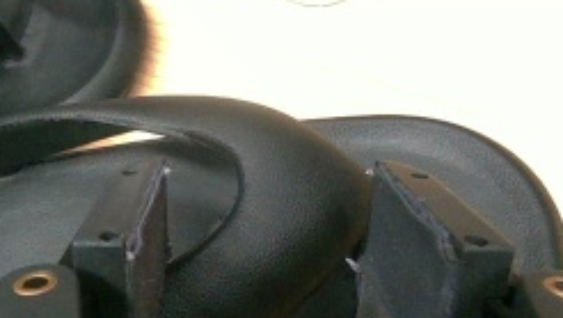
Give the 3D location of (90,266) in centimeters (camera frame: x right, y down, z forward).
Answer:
(-2.7, 1.5, 6.7)

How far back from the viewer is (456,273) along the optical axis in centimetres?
7.4

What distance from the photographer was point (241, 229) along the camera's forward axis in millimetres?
91

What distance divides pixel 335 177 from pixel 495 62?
12.9 cm

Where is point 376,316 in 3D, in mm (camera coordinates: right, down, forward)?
(23, 39, 124)

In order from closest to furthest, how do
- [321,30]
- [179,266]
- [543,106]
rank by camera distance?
[179,266]
[543,106]
[321,30]

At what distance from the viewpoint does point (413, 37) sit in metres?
0.216

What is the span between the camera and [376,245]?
101 mm

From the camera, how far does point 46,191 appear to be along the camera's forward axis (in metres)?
0.155

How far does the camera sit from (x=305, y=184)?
0.100 m

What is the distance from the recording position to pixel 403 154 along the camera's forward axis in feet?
0.539

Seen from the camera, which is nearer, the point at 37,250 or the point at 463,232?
the point at 463,232

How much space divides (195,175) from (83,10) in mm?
113

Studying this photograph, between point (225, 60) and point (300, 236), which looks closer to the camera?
point (300, 236)

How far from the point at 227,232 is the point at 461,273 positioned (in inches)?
1.53

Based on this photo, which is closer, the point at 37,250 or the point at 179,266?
the point at 179,266

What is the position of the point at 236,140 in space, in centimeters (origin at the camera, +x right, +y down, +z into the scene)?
(-1.0, -0.4, 10.6)

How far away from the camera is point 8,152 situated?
148 millimetres

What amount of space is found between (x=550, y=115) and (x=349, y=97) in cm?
7.1

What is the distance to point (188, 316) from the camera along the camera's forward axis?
0.271 feet

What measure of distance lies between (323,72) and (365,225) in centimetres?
10.8

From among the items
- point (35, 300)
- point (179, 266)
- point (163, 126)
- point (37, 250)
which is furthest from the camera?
point (37, 250)
